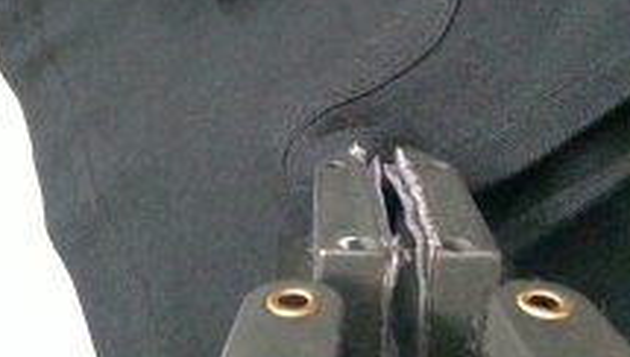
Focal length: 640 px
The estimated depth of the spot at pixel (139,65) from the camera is 8.0 inches.
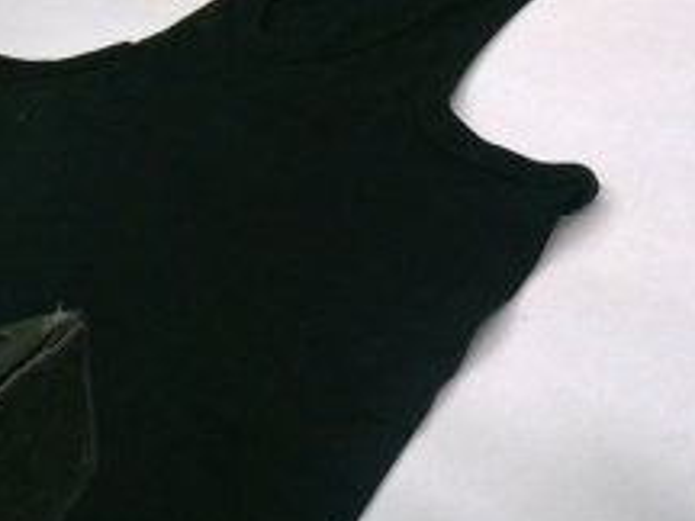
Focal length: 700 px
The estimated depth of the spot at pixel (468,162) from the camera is 10.9 inches.
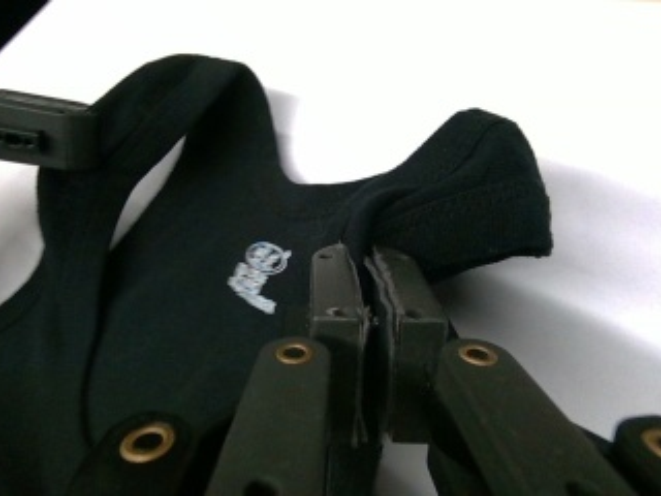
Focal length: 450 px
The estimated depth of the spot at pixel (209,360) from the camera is 6.4 inches.
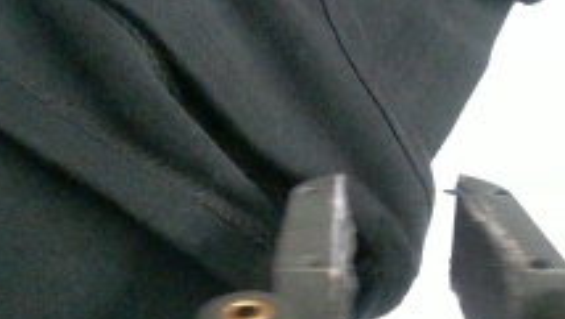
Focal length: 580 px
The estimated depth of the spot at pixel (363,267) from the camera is 4.1 inches.
